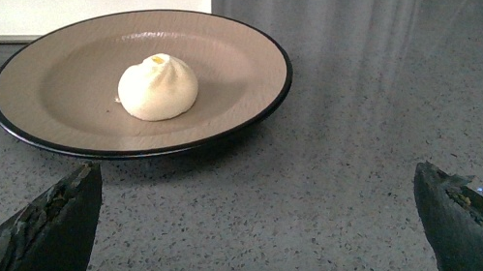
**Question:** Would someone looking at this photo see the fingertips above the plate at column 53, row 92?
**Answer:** no

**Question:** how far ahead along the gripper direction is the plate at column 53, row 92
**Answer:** approx. 0.184 m

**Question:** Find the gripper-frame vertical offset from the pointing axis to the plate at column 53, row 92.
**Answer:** down: 0.086 m

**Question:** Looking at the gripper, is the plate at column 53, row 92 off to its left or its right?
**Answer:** left

